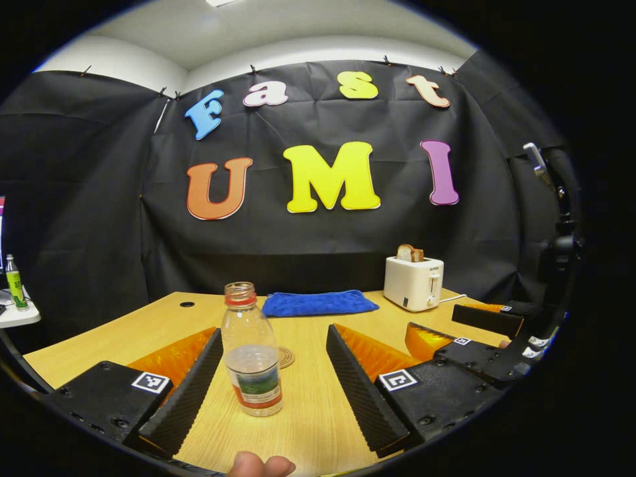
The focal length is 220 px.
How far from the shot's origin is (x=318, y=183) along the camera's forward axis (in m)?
0.703

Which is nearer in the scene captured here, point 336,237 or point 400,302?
point 400,302

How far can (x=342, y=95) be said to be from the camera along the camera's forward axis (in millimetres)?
704

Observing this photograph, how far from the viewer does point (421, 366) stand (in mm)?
74

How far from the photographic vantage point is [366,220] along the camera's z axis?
0.704 m

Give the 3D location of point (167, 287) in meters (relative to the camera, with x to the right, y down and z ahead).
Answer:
(-0.635, 0.247, 0.711)

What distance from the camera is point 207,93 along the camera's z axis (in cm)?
75.3

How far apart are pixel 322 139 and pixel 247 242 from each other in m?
0.514

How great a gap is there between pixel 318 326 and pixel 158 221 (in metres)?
0.789

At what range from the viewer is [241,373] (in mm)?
139

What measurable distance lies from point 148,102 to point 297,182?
1019 mm

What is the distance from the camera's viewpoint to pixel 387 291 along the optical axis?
62.7 cm

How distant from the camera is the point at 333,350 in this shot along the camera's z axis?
0.408 ft

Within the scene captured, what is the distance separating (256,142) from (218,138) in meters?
0.189

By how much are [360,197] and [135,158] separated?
0.998m

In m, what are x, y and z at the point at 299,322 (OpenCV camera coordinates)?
(-0.038, 0.240, 0.487)

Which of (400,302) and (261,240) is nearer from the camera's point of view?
(400,302)

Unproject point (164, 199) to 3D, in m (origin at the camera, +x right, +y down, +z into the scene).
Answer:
(-0.645, -0.200, 0.707)

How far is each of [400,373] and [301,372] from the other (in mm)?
278

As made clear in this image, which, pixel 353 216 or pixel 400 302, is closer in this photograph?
pixel 400 302

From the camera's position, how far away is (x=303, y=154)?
703 millimetres
